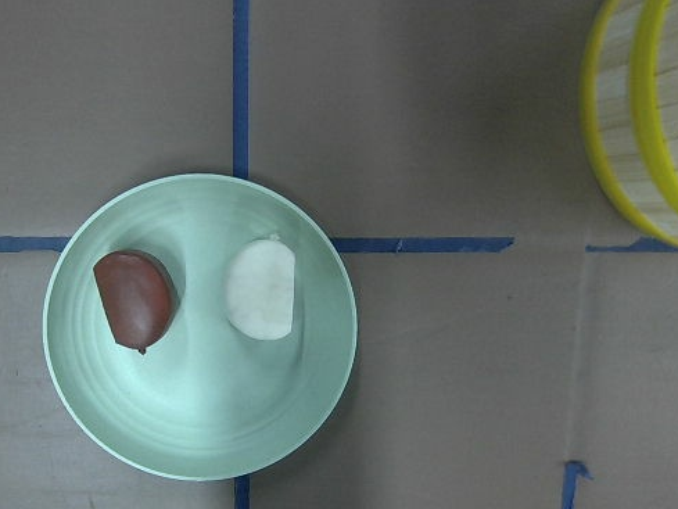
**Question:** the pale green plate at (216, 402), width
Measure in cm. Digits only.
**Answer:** 19.9

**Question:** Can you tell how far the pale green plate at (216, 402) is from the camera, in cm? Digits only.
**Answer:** 44.2

